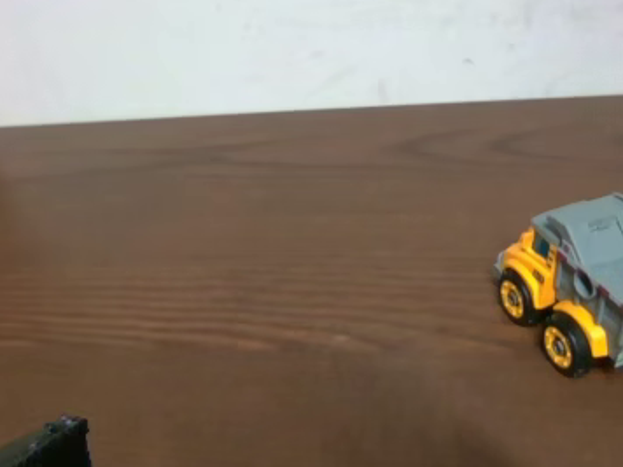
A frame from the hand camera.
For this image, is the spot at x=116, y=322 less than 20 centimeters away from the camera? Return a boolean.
false
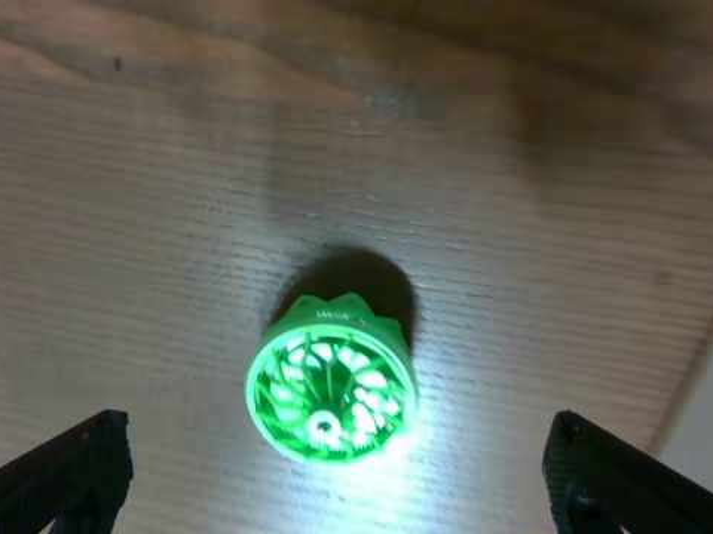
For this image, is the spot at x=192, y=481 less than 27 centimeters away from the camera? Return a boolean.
true
